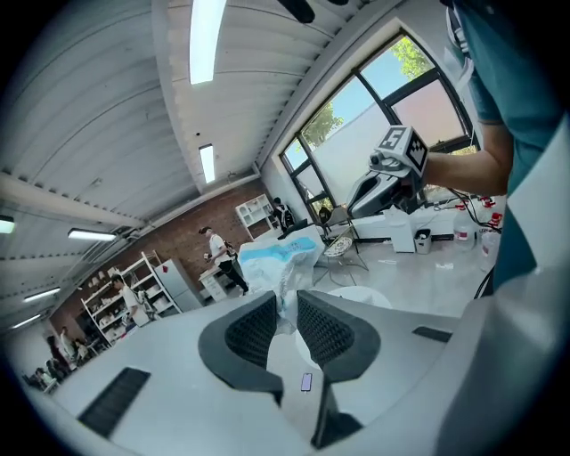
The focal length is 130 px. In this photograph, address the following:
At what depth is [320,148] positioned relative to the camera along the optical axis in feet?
9.136

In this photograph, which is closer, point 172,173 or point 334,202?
point 172,173

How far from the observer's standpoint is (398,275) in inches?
54.15

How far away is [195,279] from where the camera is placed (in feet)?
12.051

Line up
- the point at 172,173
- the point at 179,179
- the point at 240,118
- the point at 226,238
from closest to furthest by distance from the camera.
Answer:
the point at 240,118
the point at 172,173
the point at 179,179
the point at 226,238

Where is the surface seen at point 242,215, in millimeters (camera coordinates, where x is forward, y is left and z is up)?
(4269, 1345, 347)

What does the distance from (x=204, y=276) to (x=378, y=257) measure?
4.144 meters

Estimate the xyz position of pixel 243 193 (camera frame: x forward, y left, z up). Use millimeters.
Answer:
(4605, 1436, 1175)

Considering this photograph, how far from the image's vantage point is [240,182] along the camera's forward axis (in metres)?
4.255

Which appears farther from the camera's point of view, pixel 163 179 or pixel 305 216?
pixel 305 216

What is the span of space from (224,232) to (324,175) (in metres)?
3.477

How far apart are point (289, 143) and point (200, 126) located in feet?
7.833

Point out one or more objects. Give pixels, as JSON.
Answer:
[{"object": "packet", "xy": [278, 258]}]

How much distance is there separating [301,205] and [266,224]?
4.828 feet

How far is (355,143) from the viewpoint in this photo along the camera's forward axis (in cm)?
209.5

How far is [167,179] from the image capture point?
235.2cm

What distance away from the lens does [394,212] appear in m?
1.551

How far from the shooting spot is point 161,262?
10.629 feet
